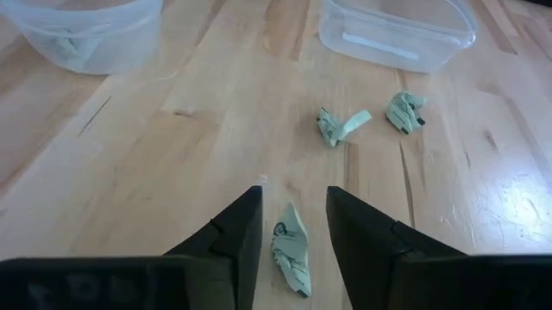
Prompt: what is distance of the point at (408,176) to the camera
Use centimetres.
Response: about 19.5 cm

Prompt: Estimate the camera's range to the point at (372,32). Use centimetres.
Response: about 25.2 cm

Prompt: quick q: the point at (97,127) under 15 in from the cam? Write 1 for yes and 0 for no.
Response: 1

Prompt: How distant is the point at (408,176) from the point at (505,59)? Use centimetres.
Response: about 25.2 cm

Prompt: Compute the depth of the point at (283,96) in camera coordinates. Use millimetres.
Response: about 221 mm

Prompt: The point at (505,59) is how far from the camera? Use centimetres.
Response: about 32.4 cm

